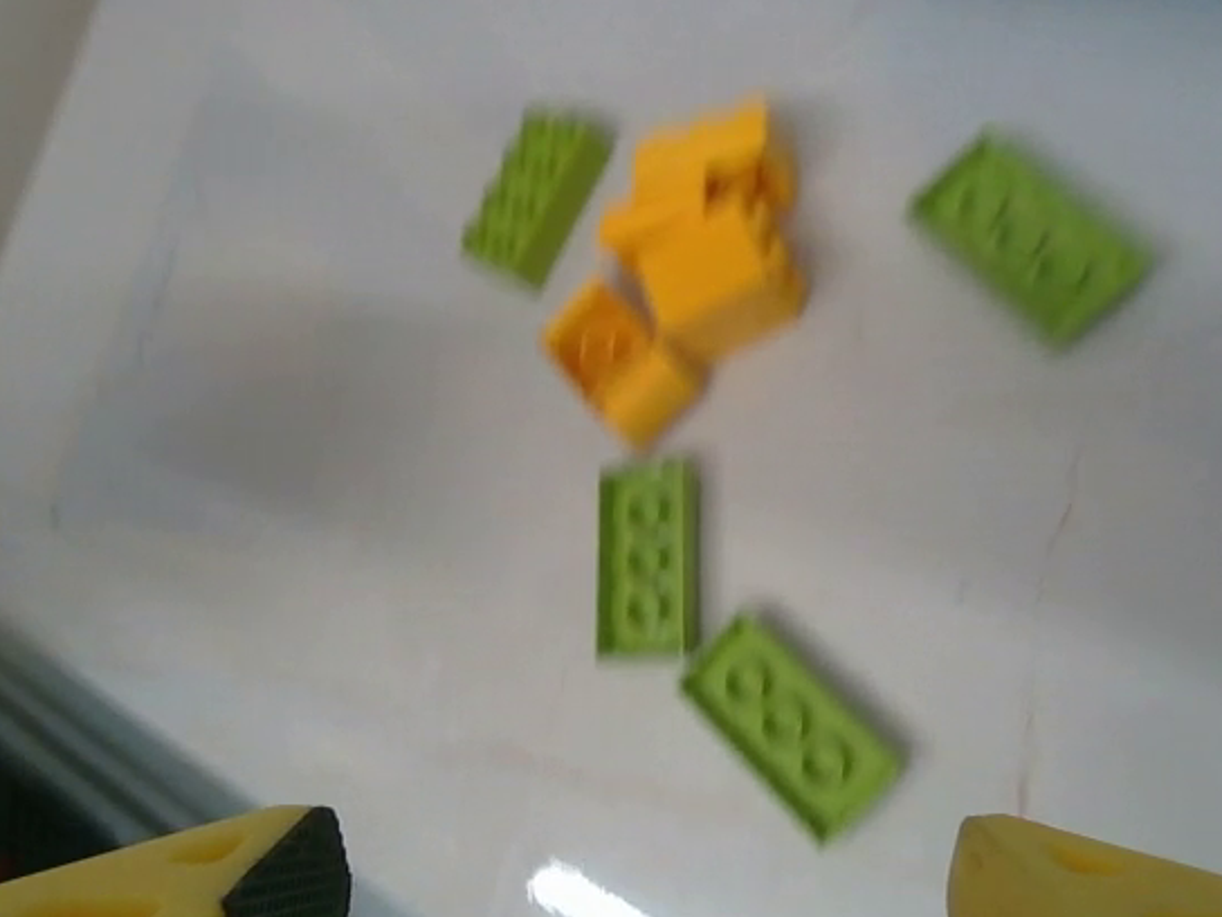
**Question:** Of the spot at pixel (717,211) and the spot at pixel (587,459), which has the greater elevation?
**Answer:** The spot at pixel (717,211) is higher.

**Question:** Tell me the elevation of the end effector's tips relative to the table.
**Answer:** The tips are 6.7 inches up.

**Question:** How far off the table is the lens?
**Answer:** It's 10.1 inches up.

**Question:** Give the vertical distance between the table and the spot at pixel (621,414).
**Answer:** Its height is 0.7 inches.

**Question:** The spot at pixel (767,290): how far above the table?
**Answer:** Its height is 0.9 inches.

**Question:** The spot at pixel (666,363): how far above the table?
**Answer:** Its height is 0.8 inches.

